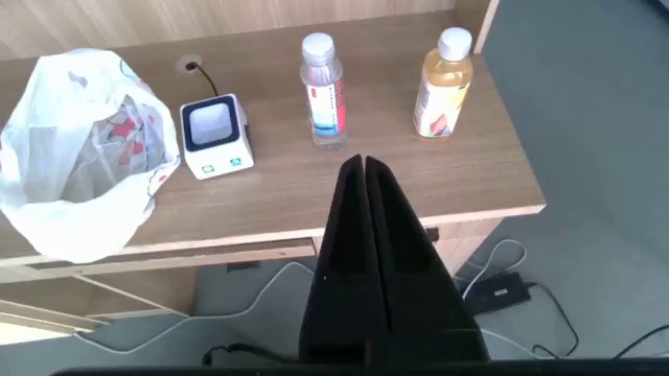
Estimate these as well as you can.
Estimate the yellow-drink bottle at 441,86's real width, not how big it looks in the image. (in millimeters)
65
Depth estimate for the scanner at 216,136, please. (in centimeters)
51.7
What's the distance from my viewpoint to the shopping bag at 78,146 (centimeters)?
58.5
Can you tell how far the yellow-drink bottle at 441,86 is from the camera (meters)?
0.462
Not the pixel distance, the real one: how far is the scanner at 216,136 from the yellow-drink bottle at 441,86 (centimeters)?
33.4
